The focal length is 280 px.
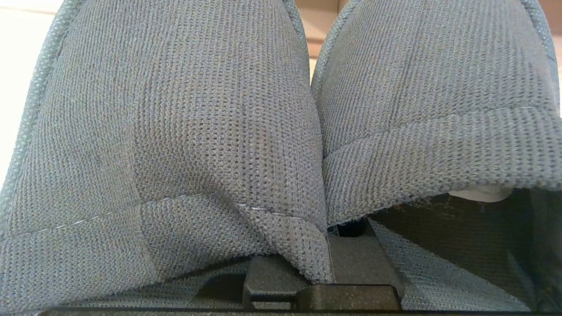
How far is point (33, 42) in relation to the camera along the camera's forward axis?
25.50 inches
